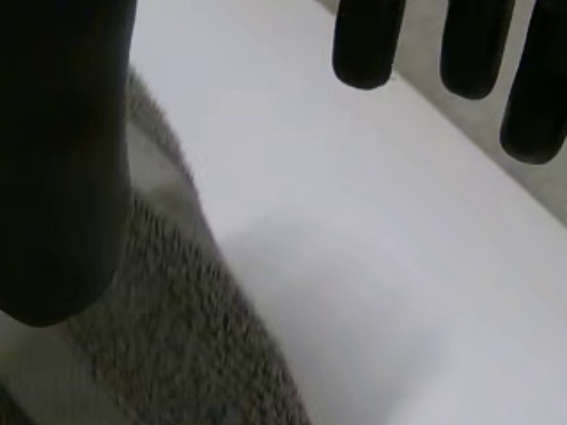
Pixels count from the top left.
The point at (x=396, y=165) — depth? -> 45.8 cm
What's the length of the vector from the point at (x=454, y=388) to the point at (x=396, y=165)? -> 18.6 cm
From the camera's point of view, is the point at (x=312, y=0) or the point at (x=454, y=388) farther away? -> the point at (x=312, y=0)
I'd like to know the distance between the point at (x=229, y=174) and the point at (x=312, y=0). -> 32.1 cm
